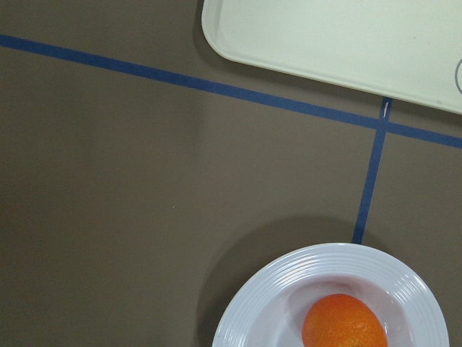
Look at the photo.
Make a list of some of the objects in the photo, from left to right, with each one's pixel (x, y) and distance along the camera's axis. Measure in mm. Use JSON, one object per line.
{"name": "white plate", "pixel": [271, 309], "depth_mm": 305}
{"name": "orange ball", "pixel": [335, 320], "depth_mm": 284}
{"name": "white tray", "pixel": [411, 50], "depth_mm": 325}

